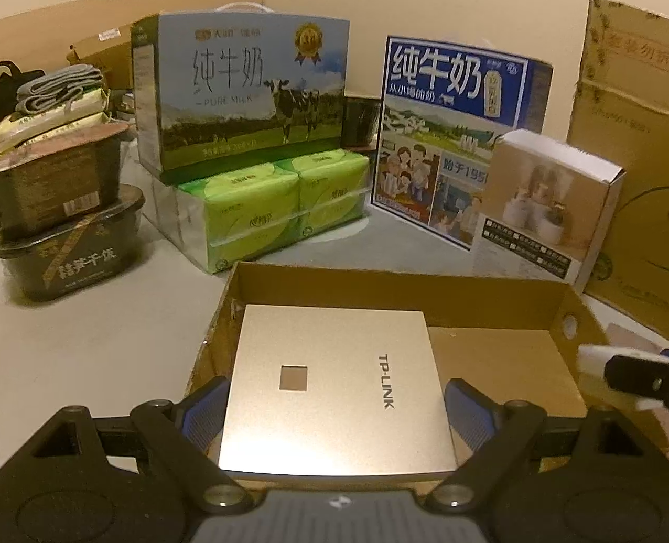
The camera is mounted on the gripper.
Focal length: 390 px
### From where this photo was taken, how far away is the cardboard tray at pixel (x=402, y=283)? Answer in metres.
about 0.356 metres

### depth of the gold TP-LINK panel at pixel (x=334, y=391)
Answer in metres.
about 0.144 metres

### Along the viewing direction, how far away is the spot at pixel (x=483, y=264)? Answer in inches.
about 17.2 inches

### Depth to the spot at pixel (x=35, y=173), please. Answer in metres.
about 0.306 metres

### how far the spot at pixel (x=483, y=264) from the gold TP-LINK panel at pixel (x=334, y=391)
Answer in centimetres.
about 34.6 centimetres

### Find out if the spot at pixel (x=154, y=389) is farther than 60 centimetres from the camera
no

